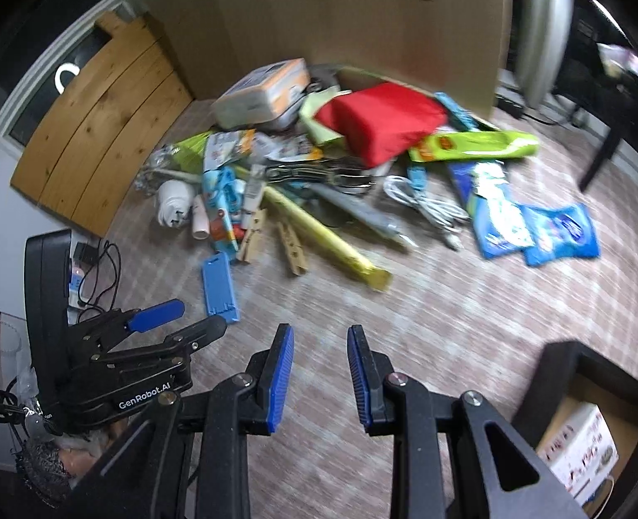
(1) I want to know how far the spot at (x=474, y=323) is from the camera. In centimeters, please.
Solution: It's about 16.8 centimeters away.
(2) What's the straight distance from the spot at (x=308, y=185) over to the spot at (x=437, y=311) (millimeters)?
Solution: Around 161 millimeters.
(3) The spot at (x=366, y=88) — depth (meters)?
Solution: About 0.245 meters.
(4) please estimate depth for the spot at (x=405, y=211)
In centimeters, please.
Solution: 21.7 centimeters, roughly.
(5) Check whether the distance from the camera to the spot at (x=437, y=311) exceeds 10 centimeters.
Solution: Yes
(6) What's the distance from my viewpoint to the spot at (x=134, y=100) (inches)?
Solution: It's about 12.4 inches away.
